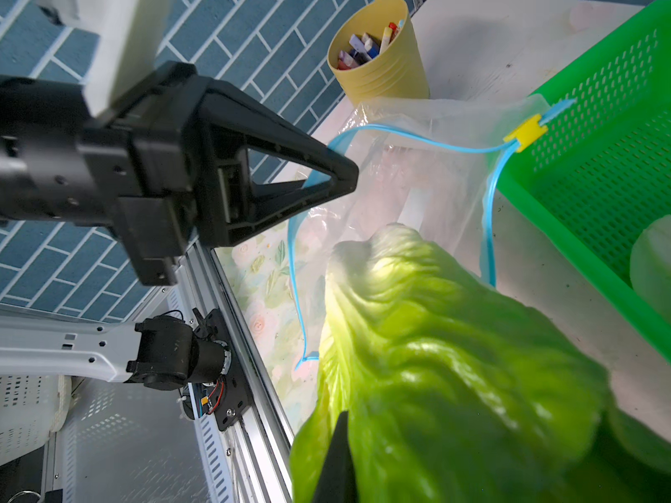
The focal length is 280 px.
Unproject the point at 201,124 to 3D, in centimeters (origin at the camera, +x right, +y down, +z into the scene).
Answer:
(-5.4, -4.8, 12.1)

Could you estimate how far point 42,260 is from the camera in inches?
21.86

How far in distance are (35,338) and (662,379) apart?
605mm

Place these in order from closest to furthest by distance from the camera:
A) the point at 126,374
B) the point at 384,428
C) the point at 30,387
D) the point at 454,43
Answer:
1. the point at 384,428
2. the point at 126,374
3. the point at 454,43
4. the point at 30,387

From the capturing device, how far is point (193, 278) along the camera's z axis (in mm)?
632

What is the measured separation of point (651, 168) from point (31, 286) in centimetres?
96.4

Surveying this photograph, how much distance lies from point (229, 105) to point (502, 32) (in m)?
0.539

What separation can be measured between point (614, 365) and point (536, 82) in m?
0.358

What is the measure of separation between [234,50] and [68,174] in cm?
52.1

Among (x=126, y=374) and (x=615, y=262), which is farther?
(x=126, y=374)

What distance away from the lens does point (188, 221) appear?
0.130 metres

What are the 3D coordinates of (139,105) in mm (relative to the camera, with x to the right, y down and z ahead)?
(-71, -49, 109)

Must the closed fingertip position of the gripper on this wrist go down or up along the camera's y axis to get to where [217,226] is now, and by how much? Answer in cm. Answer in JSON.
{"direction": "up", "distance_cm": 6.5}

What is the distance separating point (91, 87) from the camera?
10.3 cm

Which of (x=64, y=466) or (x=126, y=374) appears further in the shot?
(x=64, y=466)

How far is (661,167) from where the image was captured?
0.279 m

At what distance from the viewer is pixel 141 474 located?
0.506 m

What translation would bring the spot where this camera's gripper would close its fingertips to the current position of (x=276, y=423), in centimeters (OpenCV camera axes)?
(-9.0, 17.9, 31.3)

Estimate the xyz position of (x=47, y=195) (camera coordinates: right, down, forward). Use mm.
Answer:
(-113, -20, 120)

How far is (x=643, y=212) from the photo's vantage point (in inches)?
10.75

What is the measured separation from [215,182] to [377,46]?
0.391 metres

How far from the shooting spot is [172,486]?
461mm

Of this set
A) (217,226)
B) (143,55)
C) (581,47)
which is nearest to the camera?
(143,55)

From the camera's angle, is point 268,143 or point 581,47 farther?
point 581,47

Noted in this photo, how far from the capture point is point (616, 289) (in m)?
0.194

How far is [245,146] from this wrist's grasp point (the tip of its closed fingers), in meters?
0.117

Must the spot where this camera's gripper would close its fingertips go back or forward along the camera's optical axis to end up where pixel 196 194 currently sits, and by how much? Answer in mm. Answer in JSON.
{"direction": "forward", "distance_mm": 40}
